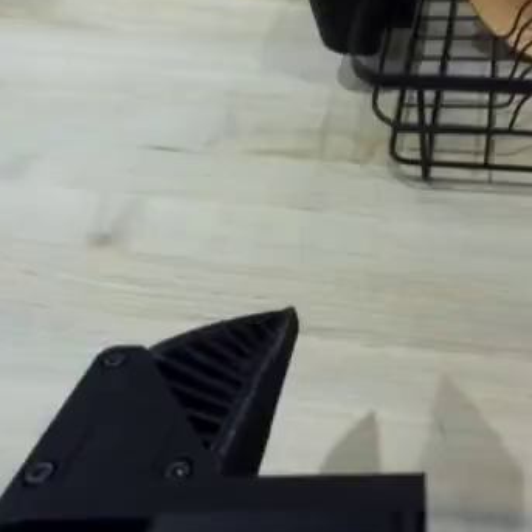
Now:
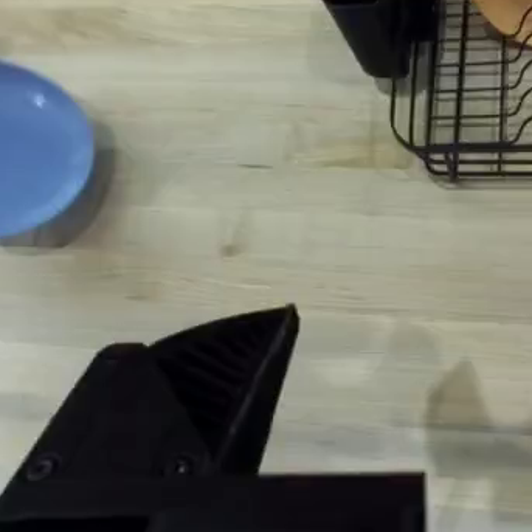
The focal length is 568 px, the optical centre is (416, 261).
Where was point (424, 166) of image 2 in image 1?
[388, 156]
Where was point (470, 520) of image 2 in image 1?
out of view
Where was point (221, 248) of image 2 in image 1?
[89, 237]
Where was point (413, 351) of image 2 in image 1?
[347, 389]
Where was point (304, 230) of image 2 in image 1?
[215, 222]
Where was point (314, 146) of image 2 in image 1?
[249, 133]
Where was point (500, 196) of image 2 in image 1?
[486, 199]
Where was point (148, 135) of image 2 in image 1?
[37, 109]
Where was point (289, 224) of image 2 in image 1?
[195, 214]
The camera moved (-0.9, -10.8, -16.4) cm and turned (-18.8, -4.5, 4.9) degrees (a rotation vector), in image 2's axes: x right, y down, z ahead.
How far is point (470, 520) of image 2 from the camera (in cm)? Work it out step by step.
Same point in image 1: out of view, so can't triangulate
Depth by eye ≈ 44.2 cm
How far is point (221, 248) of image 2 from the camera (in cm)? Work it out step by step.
Same point in image 1: (89, 237)
Lens distortion: small
Corrected for the turn = (89, 237) rotated by (18.8, 4.5, -4.9) degrees = (120, 74)
Shift in y = 74 − 248 = -174 px
Pixels from centre = 74 − 261 = -187 px
Depth = (focal length × move down − pixels from centre × move ahead) ÷ shift = (568 × (-10.8) − (-187) × (-16.4)) ÷ (-174) = (-6134.4 − 3066.8) ÷ (-174) = -9201.2 ÷ (-174) = 52.9 cm
